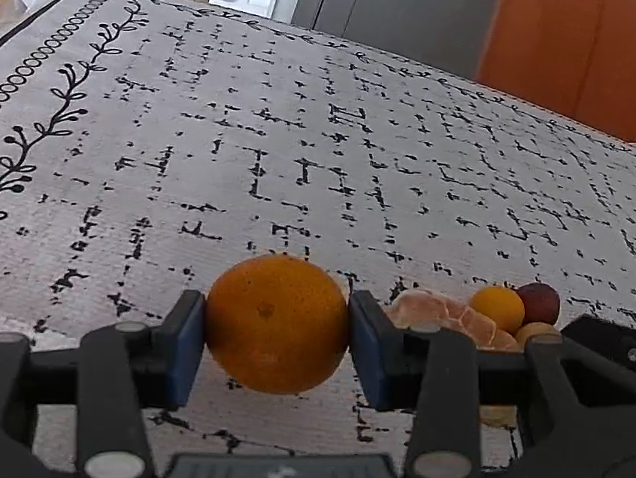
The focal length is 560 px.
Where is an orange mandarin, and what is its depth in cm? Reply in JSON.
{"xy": [277, 324], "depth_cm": 12.7}
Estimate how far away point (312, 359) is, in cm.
12.7
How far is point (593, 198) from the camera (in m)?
0.374
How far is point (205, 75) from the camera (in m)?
0.346
